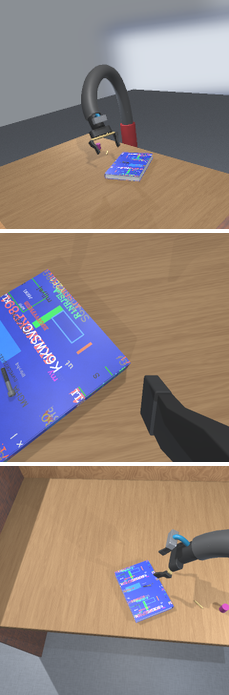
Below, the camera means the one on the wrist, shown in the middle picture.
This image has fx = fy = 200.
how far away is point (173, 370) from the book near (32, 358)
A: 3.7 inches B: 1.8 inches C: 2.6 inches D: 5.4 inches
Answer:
D
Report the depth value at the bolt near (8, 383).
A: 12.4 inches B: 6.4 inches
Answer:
B
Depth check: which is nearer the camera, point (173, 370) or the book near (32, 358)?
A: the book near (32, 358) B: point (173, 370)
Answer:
A
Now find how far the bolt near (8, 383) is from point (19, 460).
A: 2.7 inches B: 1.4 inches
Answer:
A
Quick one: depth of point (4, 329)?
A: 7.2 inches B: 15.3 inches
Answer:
A
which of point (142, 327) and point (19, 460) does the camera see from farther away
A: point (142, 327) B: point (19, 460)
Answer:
A
